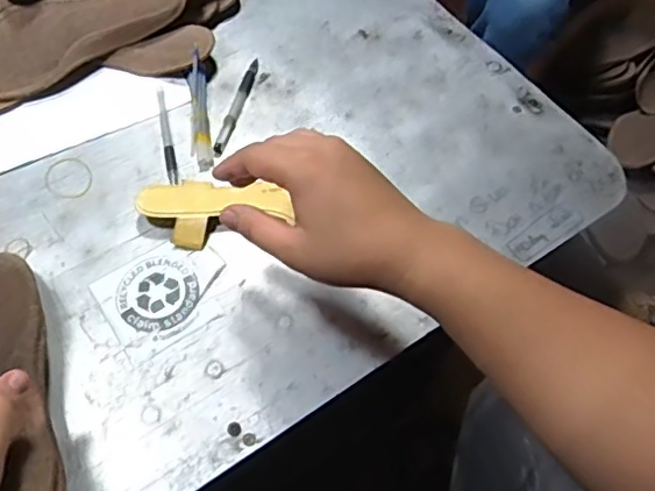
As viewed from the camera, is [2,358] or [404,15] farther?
[404,15]

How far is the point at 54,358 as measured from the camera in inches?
21.95

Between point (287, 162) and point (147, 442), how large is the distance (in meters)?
0.255

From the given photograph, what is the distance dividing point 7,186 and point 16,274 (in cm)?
13.3

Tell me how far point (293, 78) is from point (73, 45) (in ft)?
0.765

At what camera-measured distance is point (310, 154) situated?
432 millimetres

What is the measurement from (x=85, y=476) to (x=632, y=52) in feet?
3.121

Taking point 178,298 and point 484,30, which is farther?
point 484,30

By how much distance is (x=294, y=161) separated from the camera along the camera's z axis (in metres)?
0.434

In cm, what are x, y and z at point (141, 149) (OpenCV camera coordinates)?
(-18.9, -9.7, 66.0)

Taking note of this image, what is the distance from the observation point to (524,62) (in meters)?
0.850

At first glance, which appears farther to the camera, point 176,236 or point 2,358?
point 176,236

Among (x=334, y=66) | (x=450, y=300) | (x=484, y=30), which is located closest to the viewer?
(x=450, y=300)

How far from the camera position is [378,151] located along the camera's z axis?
0.672m

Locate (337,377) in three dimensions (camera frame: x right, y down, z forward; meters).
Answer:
(0.009, 0.109, 0.553)

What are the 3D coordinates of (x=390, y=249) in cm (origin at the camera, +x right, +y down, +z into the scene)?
(4.1, 0.2, 43.0)

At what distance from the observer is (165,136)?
2.194 feet

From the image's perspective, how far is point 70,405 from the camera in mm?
538

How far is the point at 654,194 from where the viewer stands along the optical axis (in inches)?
38.57

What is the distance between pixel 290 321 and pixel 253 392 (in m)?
0.069

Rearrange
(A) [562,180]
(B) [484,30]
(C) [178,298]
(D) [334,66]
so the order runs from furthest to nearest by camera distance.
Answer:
(B) [484,30] → (D) [334,66] → (A) [562,180] → (C) [178,298]

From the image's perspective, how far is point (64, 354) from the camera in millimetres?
559

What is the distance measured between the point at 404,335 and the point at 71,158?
37.8cm
